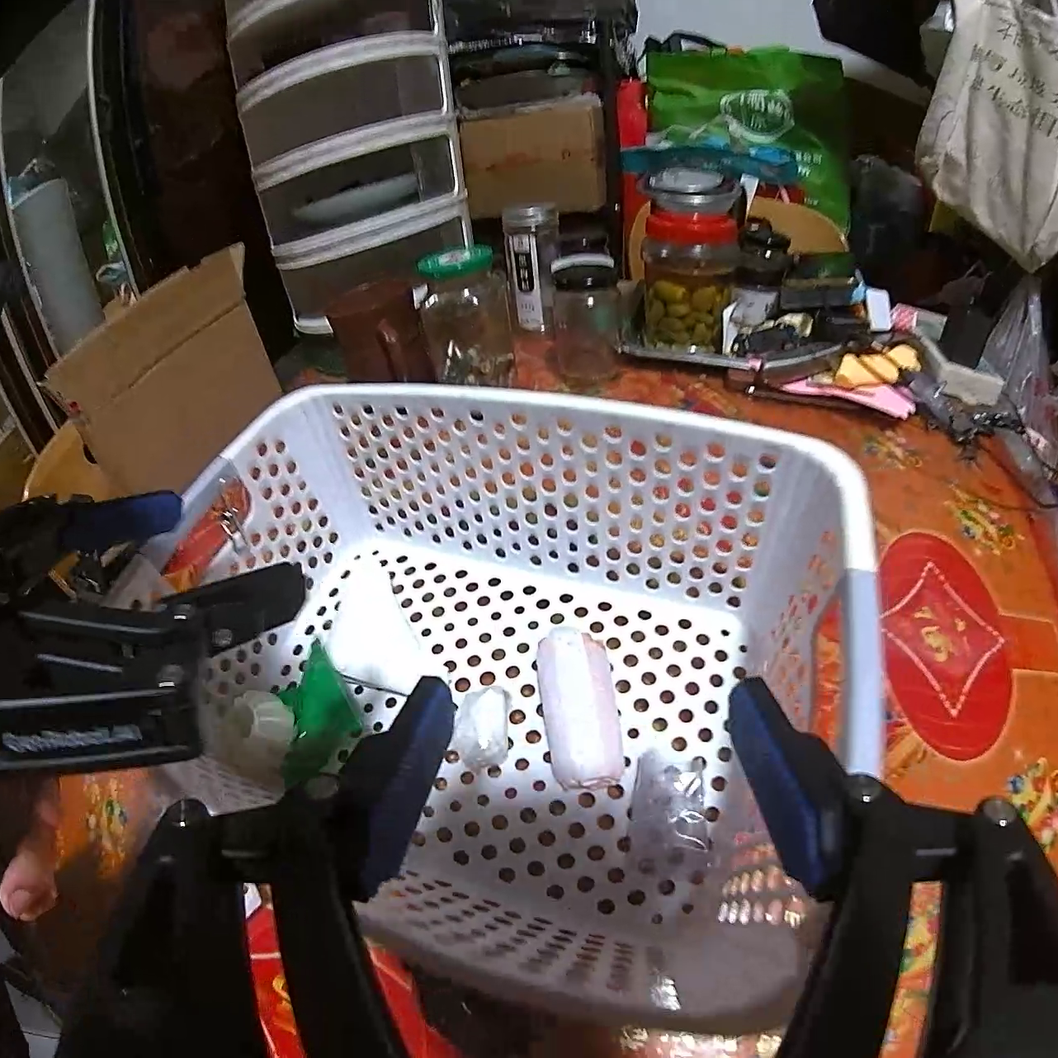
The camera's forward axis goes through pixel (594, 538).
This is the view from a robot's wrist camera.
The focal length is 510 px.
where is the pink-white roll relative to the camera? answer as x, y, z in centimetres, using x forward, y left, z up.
(22.0, 0.6, -7.1)
